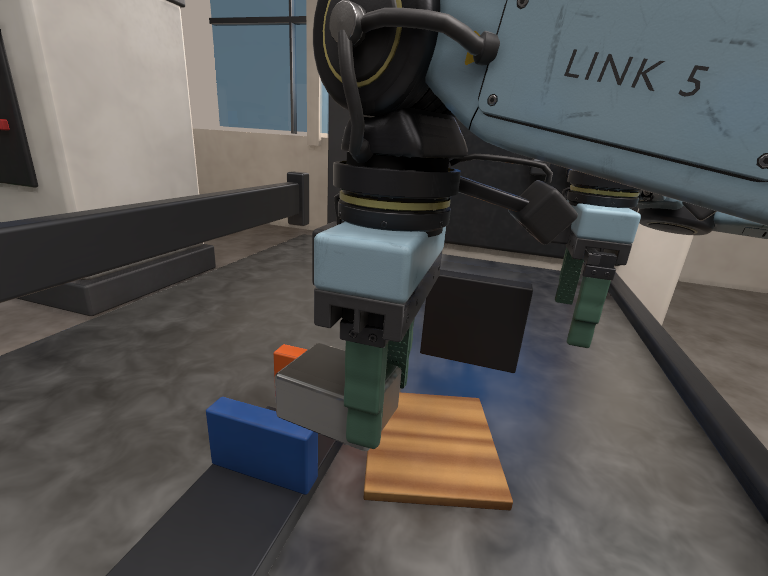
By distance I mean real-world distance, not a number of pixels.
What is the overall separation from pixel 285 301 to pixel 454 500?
608 mm

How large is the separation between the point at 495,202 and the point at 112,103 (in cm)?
311.8

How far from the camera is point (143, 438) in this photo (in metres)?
0.479

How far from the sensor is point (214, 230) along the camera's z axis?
1.165 metres

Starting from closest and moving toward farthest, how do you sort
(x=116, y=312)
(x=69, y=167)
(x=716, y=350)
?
(x=116, y=312), (x=69, y=167), (x=716, y=350)

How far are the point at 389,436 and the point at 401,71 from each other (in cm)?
43.2

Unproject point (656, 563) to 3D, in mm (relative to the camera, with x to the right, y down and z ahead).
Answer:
(263, 266, 373)

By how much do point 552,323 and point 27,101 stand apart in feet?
9.652

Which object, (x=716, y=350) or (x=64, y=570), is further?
(x=716, y=350)

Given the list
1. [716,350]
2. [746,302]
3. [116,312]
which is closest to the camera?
[116,312]

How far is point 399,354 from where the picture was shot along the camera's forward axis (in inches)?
11.25

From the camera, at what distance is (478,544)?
380mm

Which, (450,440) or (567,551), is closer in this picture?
(567,551)

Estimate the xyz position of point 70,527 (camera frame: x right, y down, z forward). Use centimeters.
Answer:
(-29.9, 22.8, 36.9)

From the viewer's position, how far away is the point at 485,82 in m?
0.147

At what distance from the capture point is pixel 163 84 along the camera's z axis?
9.238 ft

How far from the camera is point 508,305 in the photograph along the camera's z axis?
522 millimetres

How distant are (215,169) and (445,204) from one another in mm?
6017

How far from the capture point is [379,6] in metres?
0.157

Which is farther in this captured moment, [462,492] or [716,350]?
[716,350]

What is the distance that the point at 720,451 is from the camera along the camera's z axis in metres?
0.510

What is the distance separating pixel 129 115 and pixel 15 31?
63.7 cm

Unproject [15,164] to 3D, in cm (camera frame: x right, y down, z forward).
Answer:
(-220.9, -74.0, 232.1)
